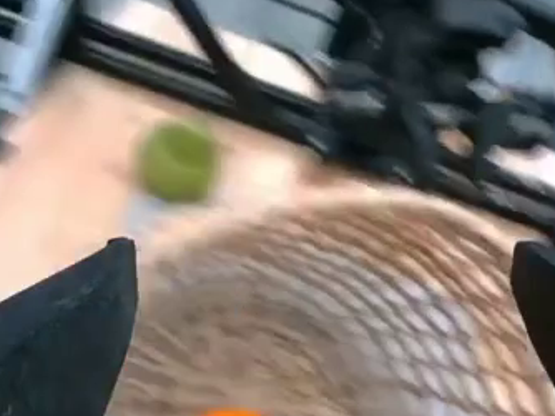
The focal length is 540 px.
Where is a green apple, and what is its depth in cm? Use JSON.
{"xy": [178, 150], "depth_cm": 49.2}
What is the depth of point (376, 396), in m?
0.430
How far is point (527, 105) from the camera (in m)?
0.417
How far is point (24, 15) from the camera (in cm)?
64.4
